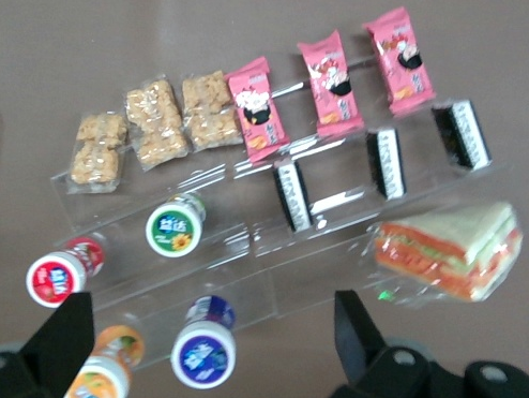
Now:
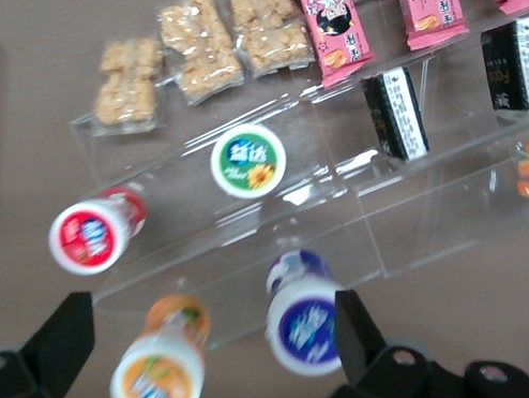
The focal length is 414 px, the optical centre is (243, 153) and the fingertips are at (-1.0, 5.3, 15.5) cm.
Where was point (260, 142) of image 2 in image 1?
[182, 217]
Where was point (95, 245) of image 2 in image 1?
[59, 286]
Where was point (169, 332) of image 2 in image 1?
[108, 354]
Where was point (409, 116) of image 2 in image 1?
[297, 199]
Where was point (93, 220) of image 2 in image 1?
[58, 268]
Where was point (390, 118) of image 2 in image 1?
[284, 199]
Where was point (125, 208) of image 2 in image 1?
[85, 257]
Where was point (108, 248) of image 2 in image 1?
[68, 290]
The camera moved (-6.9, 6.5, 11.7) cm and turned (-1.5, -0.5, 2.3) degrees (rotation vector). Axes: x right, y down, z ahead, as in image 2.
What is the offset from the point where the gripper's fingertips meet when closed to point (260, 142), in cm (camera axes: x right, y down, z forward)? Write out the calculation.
Match in image 1: (182, 217)
Lens distortion: small
Corrected for the turn = (182, 217) rotated by (1.5, 0.5, -2.3) degrees = (188, 208)
Shift in x = 188 − 260 = -72 px
Pixels from centre = 188 − 243 = -55 px
Depth = (focal length × move right − pixels from centre × move ahead) / shift = (414 × (-6.9) − (-55) × 11.7) / (-72) = (-2856.6 − (-643.5)) / (-72) = -2213.1 / (-72) = 30.7 cm
Right of the camera = (x − centre x) × depth / focal length = (260 − 243) × 30.7 / 414 = 1.3 cm
Down from the camera = (y − centre y) × depth / focal length = (142 − 153) × 30.7 / 414 = -0.8 cm
Offset = (right, down, depth) − fingertips = (1.3, -0.8, 30.7) − (-1.0, 5.3, 15.5) = (2.3, -6.1, 15.2) cm
Between the fingers? no
